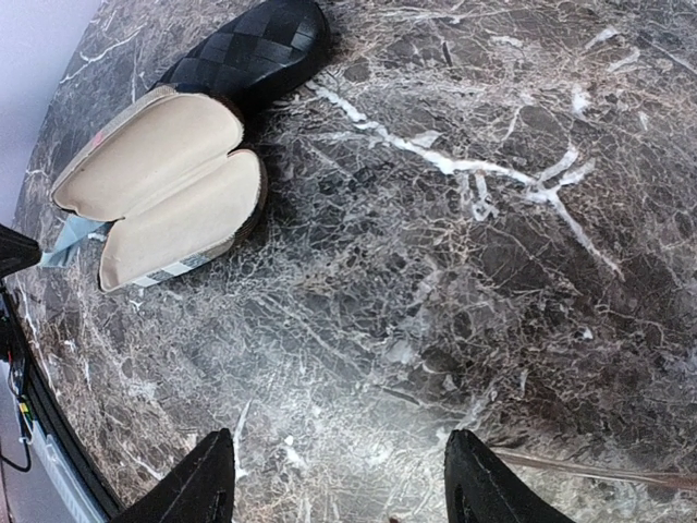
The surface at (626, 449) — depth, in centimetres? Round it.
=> 10
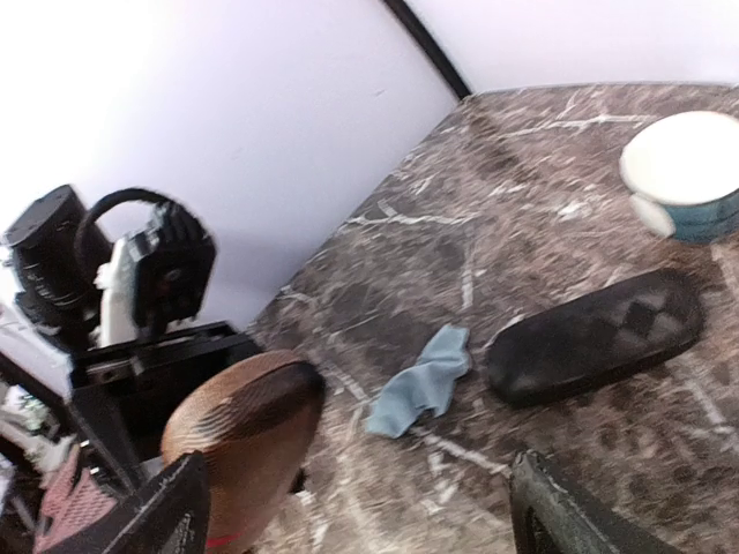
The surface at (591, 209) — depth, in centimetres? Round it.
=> 33
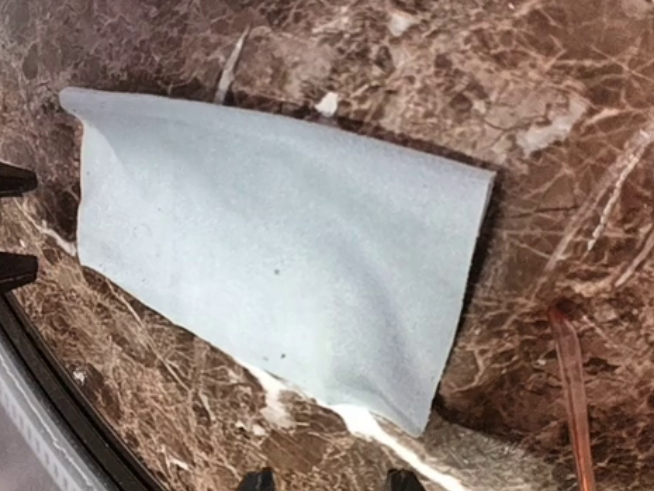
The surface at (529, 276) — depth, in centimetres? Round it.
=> 9
